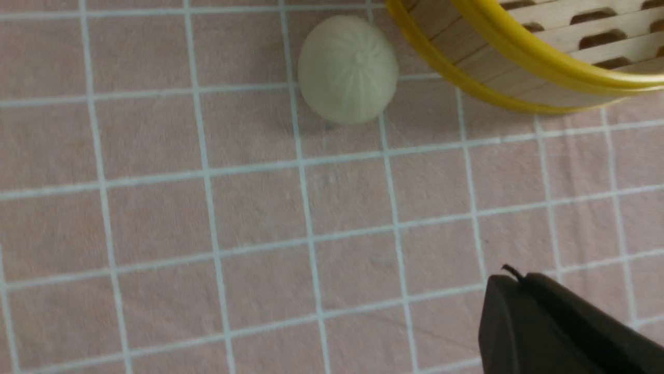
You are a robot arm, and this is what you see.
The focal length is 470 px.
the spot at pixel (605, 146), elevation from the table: 0 millimeters
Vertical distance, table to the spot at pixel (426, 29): 18 millimeters
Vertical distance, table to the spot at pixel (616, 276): 0 millimeters
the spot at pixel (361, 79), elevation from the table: 30 millimeters
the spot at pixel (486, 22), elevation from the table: 59 millimeters
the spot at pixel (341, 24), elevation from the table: 23 millimeters
